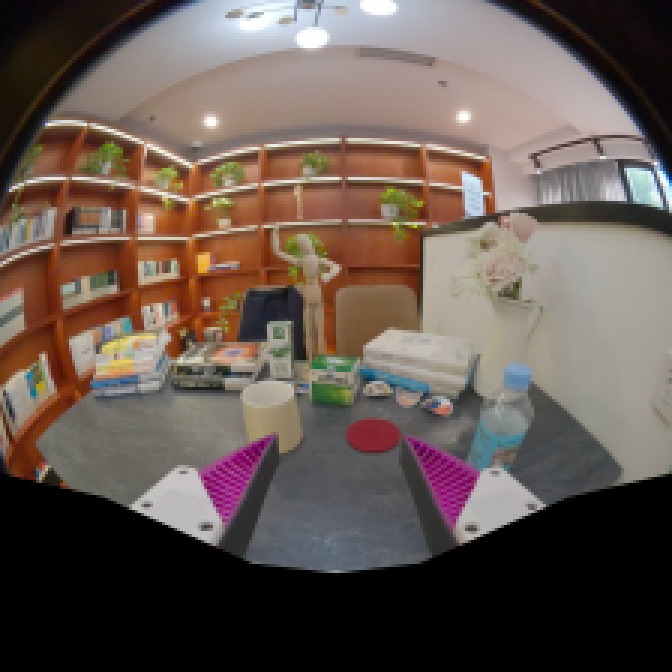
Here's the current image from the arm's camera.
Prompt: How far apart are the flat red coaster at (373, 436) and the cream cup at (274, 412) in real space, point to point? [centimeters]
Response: approximately 16.5 cm

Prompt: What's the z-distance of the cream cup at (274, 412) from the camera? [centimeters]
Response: approximately 34.1 cm

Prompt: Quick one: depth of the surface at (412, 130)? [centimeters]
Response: approximately 195.9 cm

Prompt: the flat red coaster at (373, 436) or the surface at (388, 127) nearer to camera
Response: the flat red coaster at (373, 436)

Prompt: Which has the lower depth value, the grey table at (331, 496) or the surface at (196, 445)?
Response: the grey table at (331, 496)

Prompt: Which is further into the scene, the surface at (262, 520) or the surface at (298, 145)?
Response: the surface at (298, 145)

